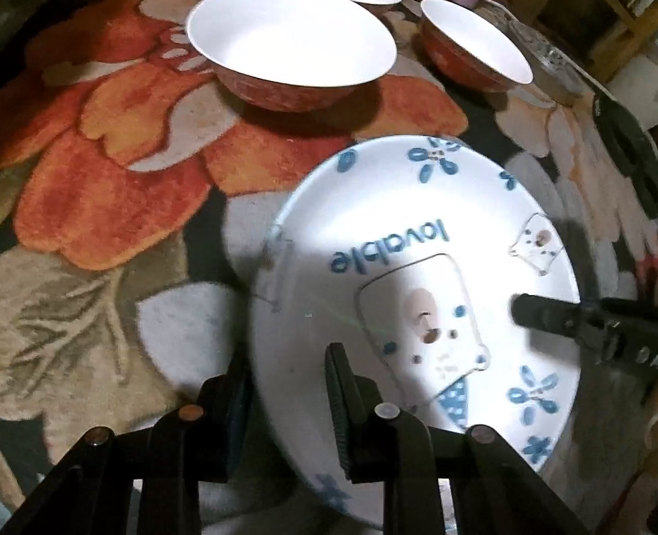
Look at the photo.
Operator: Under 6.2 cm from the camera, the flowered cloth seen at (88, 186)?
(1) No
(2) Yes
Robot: (1)
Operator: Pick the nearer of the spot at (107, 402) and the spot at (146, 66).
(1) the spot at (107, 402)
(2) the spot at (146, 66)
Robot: (1)
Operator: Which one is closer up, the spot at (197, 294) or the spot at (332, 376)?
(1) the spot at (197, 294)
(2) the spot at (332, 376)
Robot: (2)
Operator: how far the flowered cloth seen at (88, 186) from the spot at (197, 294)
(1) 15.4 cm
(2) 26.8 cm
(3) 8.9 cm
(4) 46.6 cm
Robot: (3)
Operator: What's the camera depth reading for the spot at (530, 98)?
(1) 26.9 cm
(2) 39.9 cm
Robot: (1)
